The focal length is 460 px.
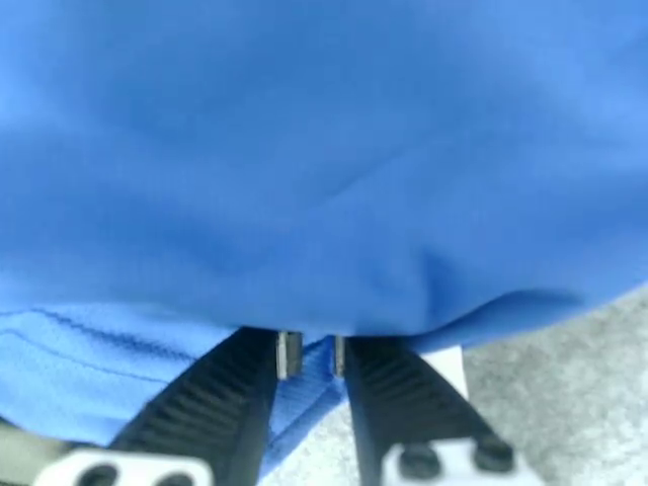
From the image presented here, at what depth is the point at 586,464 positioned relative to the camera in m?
0.157

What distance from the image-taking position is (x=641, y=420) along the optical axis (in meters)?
0.146

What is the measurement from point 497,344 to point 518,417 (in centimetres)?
3.3

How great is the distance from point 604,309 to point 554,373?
25 mm

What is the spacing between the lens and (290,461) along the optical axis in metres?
0.151

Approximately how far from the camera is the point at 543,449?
0.494ft

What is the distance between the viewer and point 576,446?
0.496 feet

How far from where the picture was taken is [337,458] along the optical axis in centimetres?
15.1

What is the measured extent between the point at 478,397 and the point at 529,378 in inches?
0.61

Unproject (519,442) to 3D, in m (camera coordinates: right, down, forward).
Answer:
(0.063, 0.064, 0.148)

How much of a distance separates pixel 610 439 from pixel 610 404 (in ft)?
0.062

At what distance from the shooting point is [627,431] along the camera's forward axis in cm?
14.9

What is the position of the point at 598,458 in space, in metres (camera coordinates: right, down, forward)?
(0.094, 0.073, 0.156)

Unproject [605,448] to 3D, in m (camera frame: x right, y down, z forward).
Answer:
(0.095, 0.068, 0.153)

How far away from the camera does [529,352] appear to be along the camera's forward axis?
0.421 feet

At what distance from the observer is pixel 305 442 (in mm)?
146
